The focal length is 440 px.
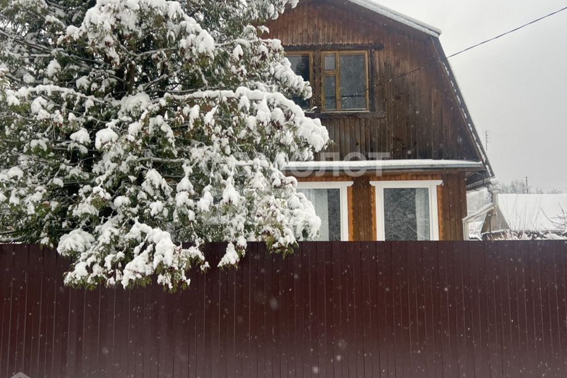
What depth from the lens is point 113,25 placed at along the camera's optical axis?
403 centimetres

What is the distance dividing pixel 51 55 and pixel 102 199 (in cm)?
187

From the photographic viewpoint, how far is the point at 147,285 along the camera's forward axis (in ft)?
15.6

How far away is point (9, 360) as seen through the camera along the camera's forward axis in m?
4.73

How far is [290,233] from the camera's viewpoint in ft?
14.5

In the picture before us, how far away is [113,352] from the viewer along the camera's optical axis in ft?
15.4

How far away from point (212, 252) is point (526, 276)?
3410 mm

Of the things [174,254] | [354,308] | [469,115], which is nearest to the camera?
[174,254]

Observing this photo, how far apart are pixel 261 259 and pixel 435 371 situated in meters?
2.20

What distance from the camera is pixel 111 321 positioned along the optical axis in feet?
15.5

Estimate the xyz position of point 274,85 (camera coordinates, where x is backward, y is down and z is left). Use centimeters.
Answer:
(-561, -131, 12)

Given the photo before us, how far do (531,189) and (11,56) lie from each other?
69855 mm

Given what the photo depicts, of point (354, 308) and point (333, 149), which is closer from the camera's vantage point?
point (354, 308)

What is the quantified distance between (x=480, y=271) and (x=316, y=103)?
4.73 m

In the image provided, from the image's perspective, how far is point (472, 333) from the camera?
4.68m

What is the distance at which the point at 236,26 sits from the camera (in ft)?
17.8

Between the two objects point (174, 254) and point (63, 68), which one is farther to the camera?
point (63, 68)

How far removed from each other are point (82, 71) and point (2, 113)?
100cm

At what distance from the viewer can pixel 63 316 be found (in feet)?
15.5

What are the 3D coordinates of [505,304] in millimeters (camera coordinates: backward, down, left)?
(-4708, 1245, -2393)

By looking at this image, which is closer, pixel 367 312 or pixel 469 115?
pixel 367 312

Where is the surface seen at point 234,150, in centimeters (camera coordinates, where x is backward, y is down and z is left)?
(-492, -43, 54)

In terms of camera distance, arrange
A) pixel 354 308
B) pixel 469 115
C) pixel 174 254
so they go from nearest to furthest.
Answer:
1. pixel 174 254
2. pixel 354 308
3. pixel 469 115
